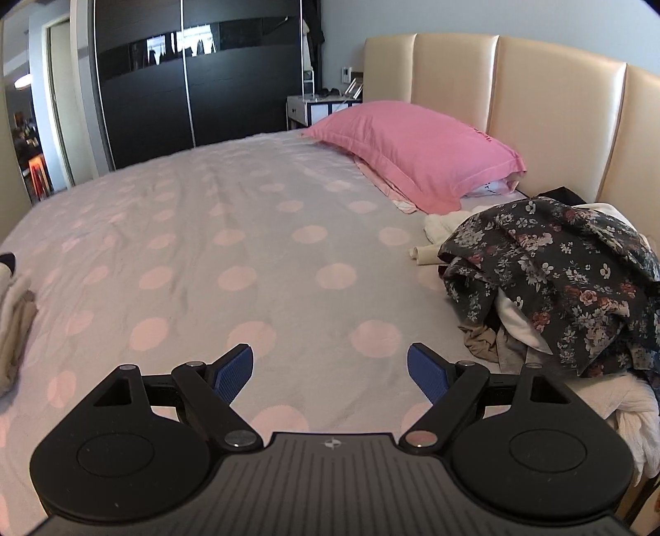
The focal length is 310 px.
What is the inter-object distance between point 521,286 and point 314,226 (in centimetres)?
43.6

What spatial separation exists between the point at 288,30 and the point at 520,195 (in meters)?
1.90

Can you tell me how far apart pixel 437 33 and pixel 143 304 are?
1.43 m

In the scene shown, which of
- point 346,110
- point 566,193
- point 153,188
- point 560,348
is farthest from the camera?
point 346,110

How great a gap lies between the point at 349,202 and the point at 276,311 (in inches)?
15.52

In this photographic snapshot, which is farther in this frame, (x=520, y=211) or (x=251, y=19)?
(x=251, y=19)

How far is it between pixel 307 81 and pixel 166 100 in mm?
1018

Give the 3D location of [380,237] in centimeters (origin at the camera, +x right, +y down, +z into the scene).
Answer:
(9.4, -8.1, 62.9)

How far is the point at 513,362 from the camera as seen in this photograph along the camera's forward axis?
360mm

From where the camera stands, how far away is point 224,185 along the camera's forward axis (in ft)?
2.77

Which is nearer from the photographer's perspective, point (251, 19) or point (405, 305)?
point (405, 305)

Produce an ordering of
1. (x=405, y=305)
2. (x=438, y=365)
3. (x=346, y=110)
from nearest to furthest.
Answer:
(x=438, y=365), (x=405, y=305), (x=346, y=110)

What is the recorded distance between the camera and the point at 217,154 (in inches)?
44.08

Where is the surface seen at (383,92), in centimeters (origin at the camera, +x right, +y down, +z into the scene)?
(23.4, -90.0, 130.2)

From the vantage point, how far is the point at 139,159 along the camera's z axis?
1746mm

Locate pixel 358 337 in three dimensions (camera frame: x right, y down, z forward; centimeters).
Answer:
(3.2, 8.4, 42.4)

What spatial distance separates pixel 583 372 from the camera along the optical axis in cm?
28.1

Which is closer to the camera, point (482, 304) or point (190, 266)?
point (482, 304)

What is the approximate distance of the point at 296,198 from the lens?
76.9cm

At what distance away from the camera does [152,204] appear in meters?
0.77

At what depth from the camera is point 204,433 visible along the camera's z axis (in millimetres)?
65

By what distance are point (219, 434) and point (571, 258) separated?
40.1 centimetres

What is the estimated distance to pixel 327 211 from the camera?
0.71 m
